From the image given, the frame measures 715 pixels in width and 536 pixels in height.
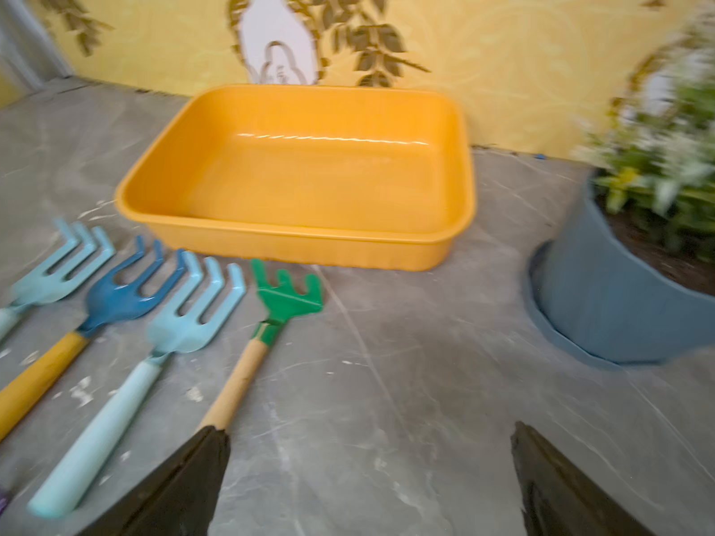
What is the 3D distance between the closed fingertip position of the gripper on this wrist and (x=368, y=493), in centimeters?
16.6

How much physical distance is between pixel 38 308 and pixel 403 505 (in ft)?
1.33

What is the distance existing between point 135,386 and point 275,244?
0.16m

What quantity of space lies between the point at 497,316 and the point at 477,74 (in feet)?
1.02

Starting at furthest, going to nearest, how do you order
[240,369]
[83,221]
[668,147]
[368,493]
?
[83,221] → [240,369] → [368,493] → [668,147]

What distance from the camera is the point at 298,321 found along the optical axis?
0.30m

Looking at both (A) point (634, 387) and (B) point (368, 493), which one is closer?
(B) point (368, 493)

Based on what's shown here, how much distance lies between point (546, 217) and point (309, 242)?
0.965 ft

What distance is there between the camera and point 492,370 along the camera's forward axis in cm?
27.5

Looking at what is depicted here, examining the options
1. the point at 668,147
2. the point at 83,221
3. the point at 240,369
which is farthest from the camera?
the point at 83,221

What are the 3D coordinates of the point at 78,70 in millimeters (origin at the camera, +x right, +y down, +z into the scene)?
(-580, -382, 625)

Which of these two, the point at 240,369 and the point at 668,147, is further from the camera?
the point at 240,369

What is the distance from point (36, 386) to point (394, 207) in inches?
15.21

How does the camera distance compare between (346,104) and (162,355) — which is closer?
(162,355)

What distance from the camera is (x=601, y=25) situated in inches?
12.84

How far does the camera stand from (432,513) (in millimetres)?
216

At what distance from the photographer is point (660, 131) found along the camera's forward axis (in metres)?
0.18

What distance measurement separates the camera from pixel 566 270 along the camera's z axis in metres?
0.24

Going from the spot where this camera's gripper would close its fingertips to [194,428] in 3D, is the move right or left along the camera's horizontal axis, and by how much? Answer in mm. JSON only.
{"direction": "left", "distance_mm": 137}

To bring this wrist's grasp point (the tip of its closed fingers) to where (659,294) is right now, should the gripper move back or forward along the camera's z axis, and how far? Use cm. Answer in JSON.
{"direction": "forward", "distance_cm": 7.7}

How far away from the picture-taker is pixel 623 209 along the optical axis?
0.662 ft

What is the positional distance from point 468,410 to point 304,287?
19.2 cm

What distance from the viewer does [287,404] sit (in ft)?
0.85

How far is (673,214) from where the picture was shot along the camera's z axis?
0.19m

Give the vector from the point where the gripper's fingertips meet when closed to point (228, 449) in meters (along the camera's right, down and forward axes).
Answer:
(-0.047, 0.009, 0.011)

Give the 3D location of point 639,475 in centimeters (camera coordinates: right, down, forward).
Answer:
(21.4, 14.7, 22.8)

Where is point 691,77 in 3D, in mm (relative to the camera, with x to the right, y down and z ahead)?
(189, -101, 171)
